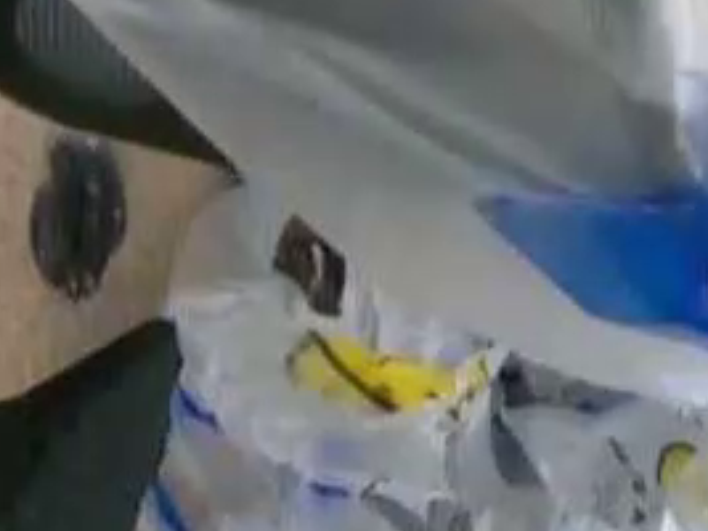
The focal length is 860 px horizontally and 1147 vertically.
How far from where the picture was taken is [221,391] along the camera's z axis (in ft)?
1.73

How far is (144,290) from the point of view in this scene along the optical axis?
571mm

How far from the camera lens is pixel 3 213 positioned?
498mm

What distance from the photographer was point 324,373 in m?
0.53

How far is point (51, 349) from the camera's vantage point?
1.675ft

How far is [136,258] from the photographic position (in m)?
0.57

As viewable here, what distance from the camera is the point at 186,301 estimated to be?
1.792 feet

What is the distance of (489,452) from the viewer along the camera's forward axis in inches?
28.07

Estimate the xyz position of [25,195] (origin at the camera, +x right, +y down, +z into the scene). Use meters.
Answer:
(-0.185, -0.029, 0.511)

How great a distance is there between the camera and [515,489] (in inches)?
26.93
